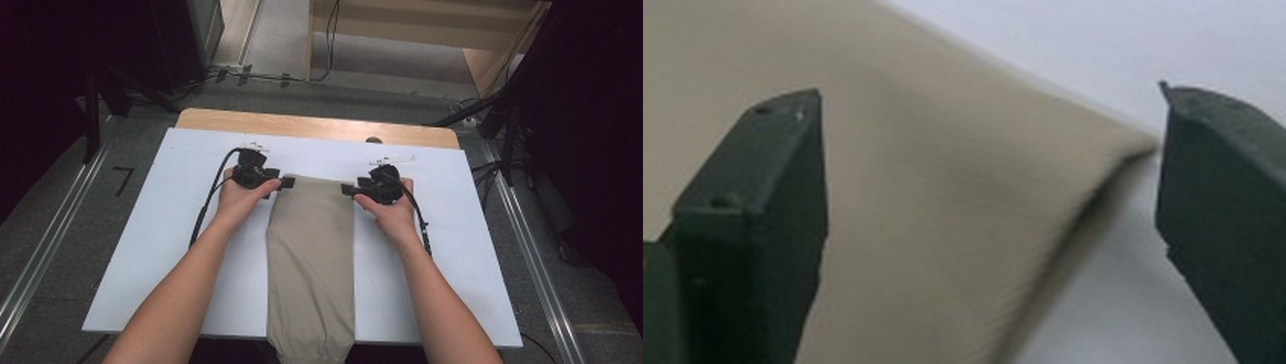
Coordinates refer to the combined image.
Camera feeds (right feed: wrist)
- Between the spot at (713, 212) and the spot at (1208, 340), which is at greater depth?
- The spot at (1208, 340).
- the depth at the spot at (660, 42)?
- Roughly 180 millimeters.
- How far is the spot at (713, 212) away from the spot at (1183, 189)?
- Roughly 62 millimeters.
